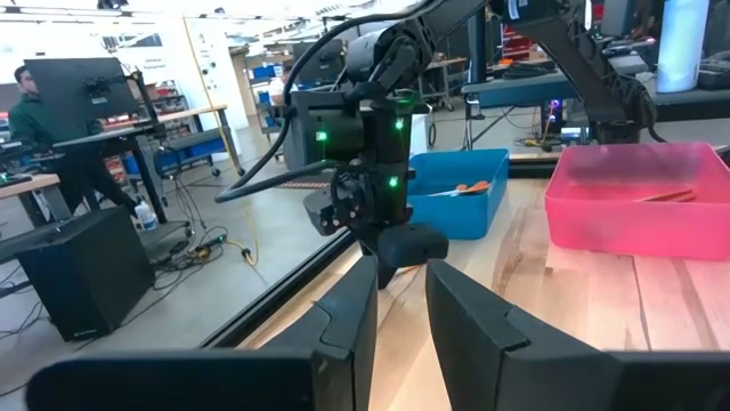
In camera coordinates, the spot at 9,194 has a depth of 189.6 cm.
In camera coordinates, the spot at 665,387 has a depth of 3.6 cm.
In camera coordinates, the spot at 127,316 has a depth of 222.8 cm.
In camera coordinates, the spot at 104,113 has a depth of 266.6 cm.
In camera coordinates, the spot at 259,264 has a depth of 257.7 cm.
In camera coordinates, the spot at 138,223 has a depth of 323.2 cm.
